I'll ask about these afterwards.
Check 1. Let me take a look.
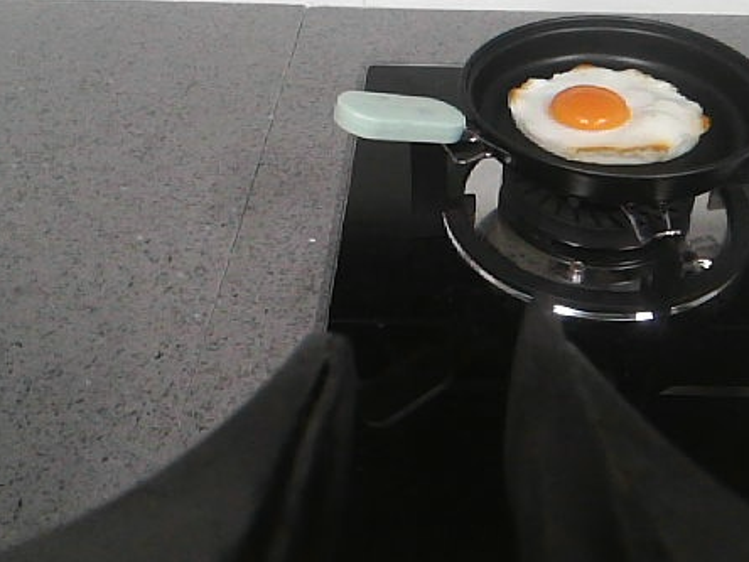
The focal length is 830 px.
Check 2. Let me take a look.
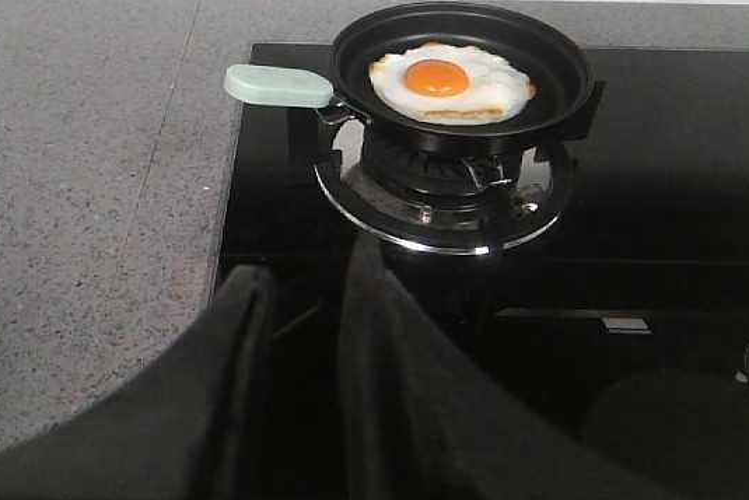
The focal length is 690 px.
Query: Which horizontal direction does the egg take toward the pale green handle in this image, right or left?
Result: left
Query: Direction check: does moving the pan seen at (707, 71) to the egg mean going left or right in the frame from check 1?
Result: left
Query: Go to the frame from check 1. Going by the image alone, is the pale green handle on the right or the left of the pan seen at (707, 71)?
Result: left
